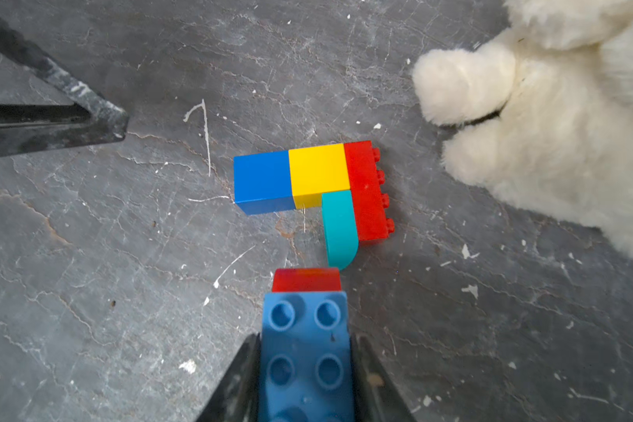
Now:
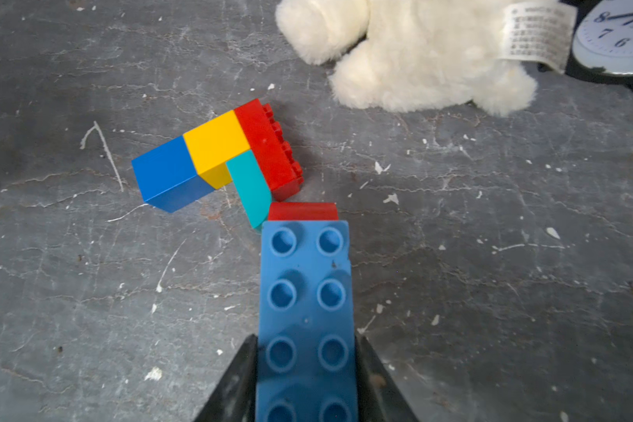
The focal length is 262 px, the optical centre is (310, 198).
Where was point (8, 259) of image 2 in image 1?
[93, 200]
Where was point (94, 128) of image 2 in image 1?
[201, 105]
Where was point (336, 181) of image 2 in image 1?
[417, 248]
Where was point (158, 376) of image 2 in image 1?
[191, 369]
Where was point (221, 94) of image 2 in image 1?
[327, 116]
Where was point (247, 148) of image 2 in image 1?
[347, 187]
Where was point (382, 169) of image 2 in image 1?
[470, 254]
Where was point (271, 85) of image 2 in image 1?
[378, 125]
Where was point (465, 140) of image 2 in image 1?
[569, 259]
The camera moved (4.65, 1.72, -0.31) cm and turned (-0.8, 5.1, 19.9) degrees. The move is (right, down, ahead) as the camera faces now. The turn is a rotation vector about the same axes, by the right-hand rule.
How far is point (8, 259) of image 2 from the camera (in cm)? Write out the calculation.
In image 1: (93, 200)
Lens distortion: small
With the camera's turn undone = (93, 200) rotated by (0.8, -5.1, -19.9) degrees = (66, 280)
Parallax in x = 66 - 8 = 58 px
Pixels from centre = 66 - 310 = -244 px
Depth = (focal length × move right - pixels from centre × move ahead) / parallax = (262 × 4.65 - (-244) × (-0.31)) / 58 = (1218.3 - 75.64) / 58 = 1142.66 / 58 = 19.7 cm
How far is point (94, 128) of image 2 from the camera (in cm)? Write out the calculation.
In image 1: (201, 105)
Lens distortion: small
With the camera's turn undone = (201, 105) rotated by (0.8, -5.1, -19.9) degrees = (145, 146)
Parallax in x = 145 - 94 = 51 px
Pixels from centre = 145 - 310 = -165 px
Depth = (focal length × move right - pixels from centre × move ahead) / parallax = (262 × 4.65 - (-165) × (-0.31)) / 51 = (1218.3 - 51.15) / 51 = 1167.15 / 51 = 22.9 cm
